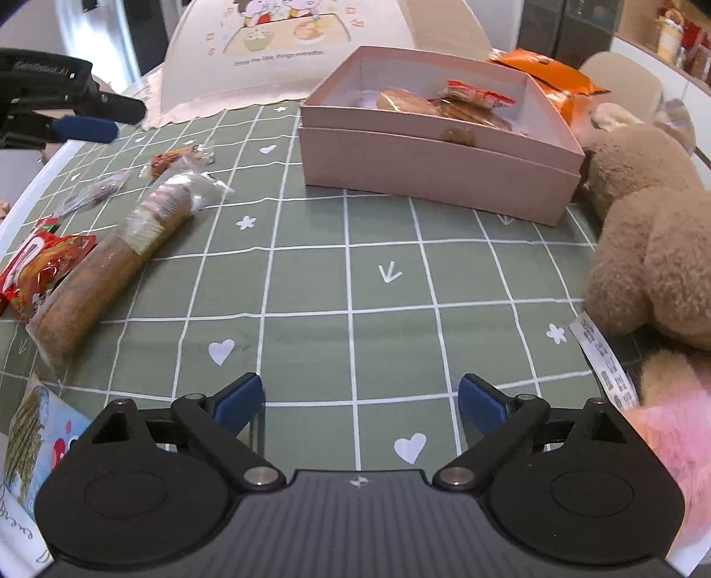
| closer: the spot at (x=217, y=68) or the spot at (x=209, y=222) | The spot at (x=209, y=222). |
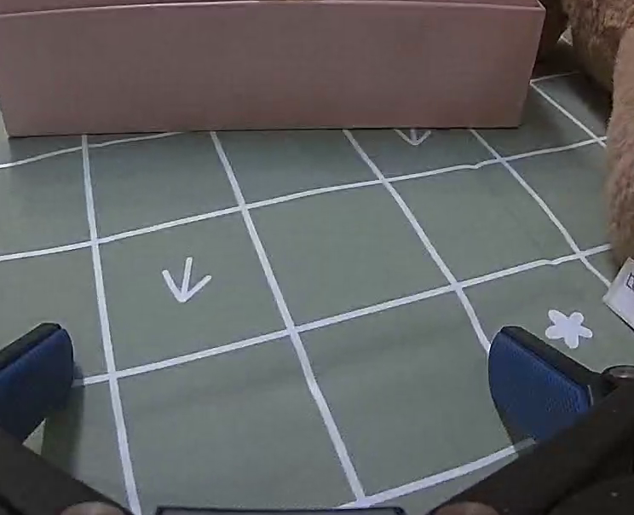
| closer: the spot at (x=302, y=379) or the spot at (x=463, y=243) | The spot at (x=302, y=379). |
